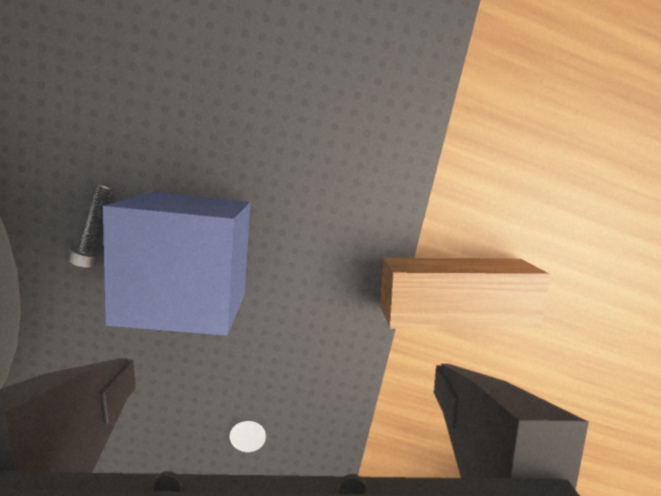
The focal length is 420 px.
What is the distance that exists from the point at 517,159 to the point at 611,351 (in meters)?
0.15

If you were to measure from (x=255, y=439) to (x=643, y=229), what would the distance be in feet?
0.93

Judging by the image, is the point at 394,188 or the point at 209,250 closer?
the point at 209,250

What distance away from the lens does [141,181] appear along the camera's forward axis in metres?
0.24

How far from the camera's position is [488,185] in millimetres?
250

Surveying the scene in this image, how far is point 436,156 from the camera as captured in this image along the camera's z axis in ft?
0.80

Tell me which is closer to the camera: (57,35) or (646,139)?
(57,35)

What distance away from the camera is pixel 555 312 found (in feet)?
0.89

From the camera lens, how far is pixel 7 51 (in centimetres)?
21.8

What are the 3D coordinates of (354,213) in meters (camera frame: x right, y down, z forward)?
(0.014, -0.021, 0.249)

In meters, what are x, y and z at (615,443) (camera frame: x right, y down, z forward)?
(0.203, 0.139, 0.300)

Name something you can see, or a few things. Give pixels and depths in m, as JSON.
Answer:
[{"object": "block", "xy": [175, 262], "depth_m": 0.191}, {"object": "bolt", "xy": [91, 231], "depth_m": 0.233}, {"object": "coin", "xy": [247, 435], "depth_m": 0.279}]

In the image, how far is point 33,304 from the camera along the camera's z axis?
0.25 metres

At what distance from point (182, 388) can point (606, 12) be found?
13.07 inches

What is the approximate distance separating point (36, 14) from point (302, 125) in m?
0.15

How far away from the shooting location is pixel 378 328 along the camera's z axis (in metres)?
0.27

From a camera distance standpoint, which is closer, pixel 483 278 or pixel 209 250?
pixel 209 250

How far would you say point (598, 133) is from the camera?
0.809 feet
